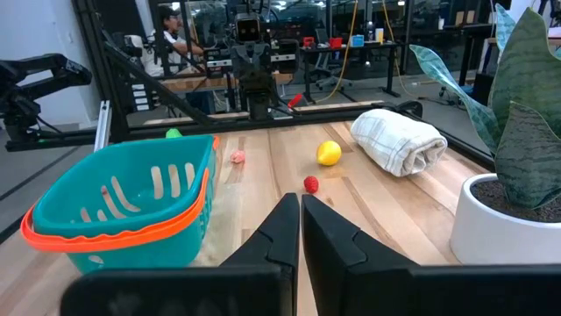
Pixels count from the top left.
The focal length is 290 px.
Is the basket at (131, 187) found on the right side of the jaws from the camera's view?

No.

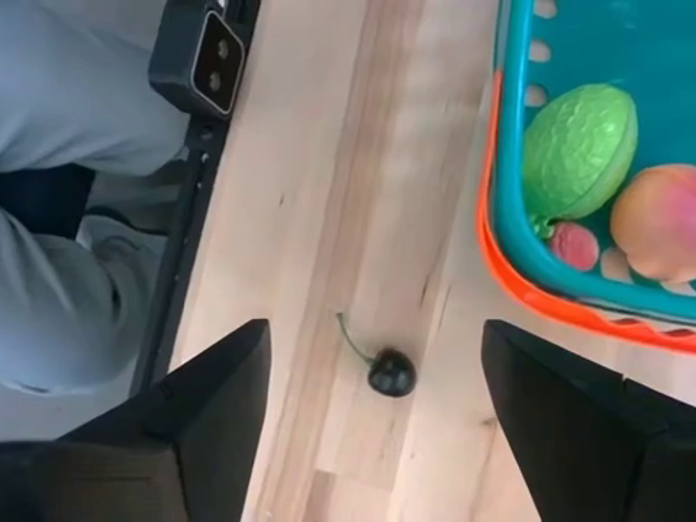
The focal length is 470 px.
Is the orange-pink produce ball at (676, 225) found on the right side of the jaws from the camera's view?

Yes.

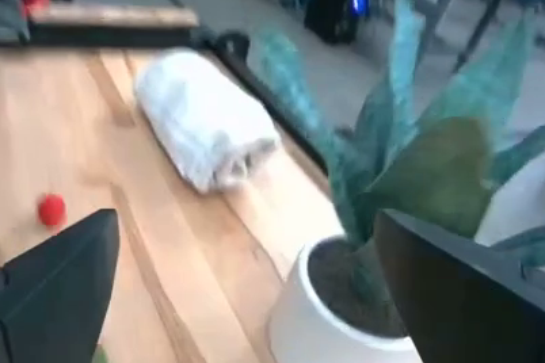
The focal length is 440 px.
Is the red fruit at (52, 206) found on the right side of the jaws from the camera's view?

No.

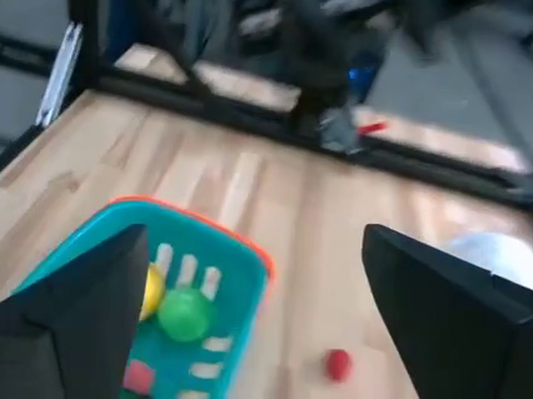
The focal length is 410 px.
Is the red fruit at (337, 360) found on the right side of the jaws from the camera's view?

Yes.

